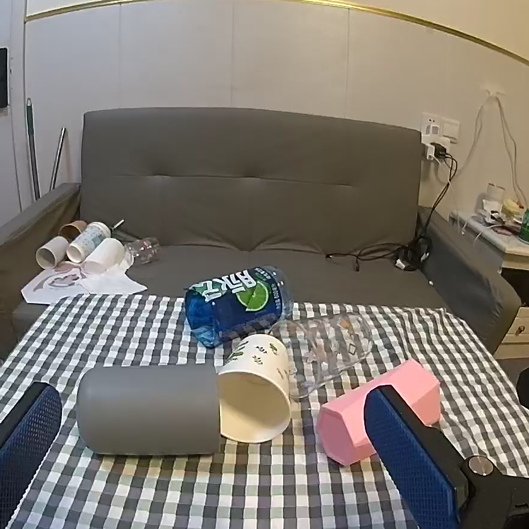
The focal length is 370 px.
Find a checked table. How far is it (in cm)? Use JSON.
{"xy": [201, 519], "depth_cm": 21.9}
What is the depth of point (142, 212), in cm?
119.6
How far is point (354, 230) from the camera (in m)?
1.148
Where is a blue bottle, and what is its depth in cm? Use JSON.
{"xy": [238, 304], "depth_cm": 38.6}
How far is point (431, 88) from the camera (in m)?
1.029
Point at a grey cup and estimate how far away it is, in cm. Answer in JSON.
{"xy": [146, 410], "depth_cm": 24.1}
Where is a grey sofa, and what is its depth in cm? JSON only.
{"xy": [255, 206], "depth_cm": 116.3}
